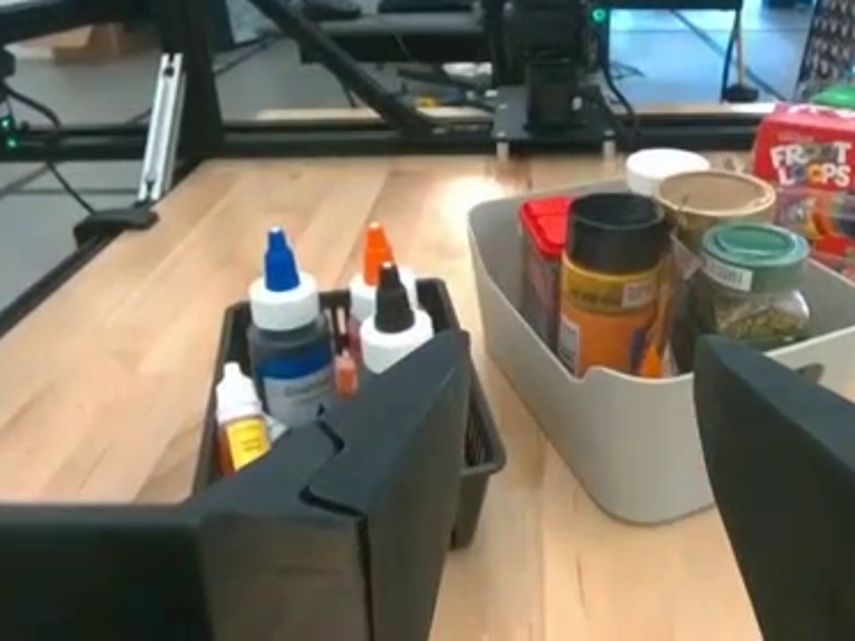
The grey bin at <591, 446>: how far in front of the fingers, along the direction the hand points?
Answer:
Approx. 17 centimetres
